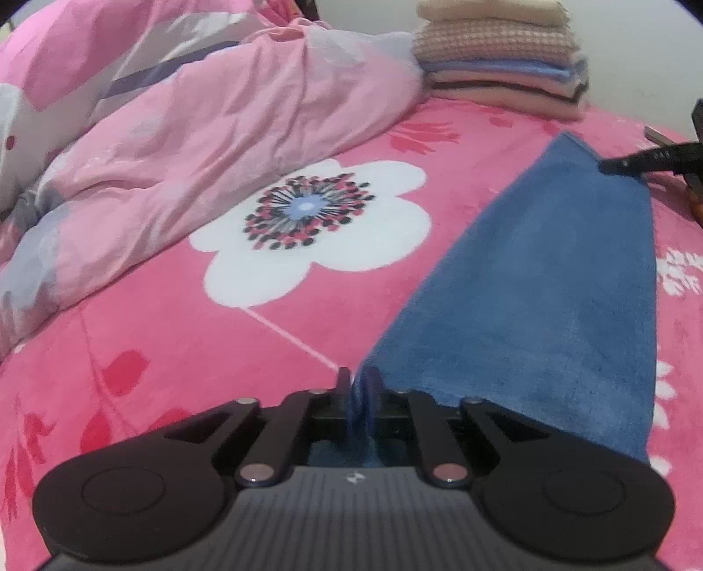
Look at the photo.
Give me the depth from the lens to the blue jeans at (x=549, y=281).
around 0.179 m
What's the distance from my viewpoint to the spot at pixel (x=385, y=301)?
around 0.216 m
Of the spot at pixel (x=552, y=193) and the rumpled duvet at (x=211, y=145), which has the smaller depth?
the spot at pixel (x=552, y=193)
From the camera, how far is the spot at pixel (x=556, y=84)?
around 0.345 m
